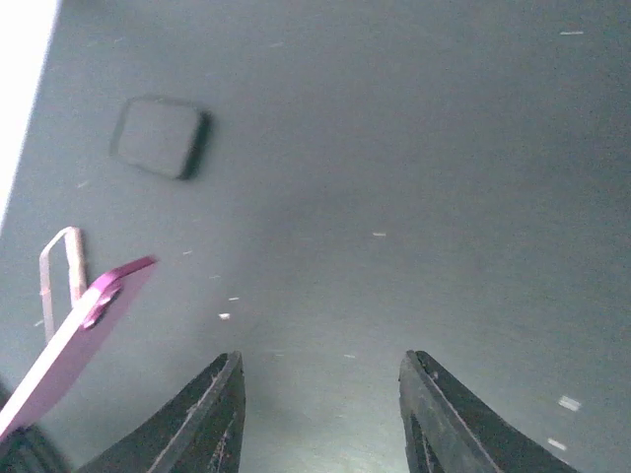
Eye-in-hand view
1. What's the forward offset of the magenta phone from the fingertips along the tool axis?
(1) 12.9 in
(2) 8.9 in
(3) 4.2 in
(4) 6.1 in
(3) 4.2 in
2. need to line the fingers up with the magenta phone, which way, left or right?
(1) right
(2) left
(2) left
